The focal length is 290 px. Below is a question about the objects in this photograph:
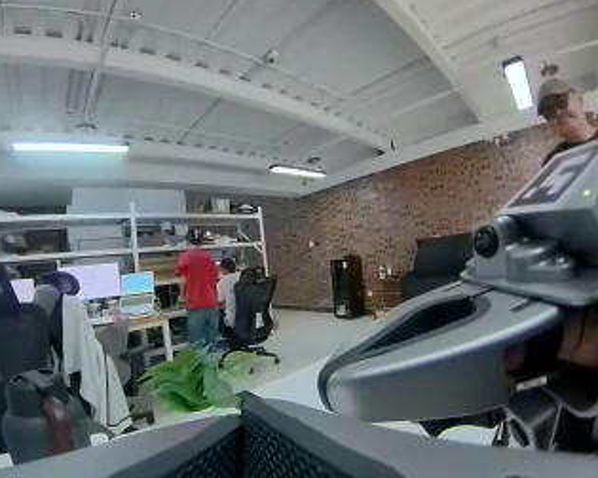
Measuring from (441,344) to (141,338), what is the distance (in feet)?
10.267

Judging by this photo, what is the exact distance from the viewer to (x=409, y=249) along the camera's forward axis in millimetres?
4671

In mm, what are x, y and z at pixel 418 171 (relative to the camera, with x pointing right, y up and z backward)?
(1896, 1061, -4484)

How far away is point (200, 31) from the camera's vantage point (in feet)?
5.955

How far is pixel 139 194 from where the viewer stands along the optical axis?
12.176 ft

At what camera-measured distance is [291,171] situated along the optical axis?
14.551 ft

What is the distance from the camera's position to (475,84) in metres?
2.952

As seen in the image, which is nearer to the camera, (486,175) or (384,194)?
(486,175)

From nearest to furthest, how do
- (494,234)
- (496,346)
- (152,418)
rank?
(496,346) → (494,234) → (152,418)

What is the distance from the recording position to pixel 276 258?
5878mm

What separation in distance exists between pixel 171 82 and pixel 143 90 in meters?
0.441

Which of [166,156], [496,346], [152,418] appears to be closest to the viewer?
[496,346]

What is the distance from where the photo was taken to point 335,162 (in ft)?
16.943

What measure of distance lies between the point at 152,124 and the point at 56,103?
1087 millimetres

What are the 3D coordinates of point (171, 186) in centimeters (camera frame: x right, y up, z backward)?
(-179.5, 77.9, -380.9)

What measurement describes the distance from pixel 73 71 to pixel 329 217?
4508 millimetres

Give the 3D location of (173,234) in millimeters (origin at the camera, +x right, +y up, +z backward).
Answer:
(-1568, 76, -3375)

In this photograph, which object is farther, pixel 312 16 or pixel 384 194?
pixel 384 194

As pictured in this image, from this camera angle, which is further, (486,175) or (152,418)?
(486,175)

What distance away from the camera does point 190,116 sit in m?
2.935

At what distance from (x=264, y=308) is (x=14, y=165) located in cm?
333.8

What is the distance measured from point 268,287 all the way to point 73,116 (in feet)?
8.988

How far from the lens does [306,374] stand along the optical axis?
2.867 ft
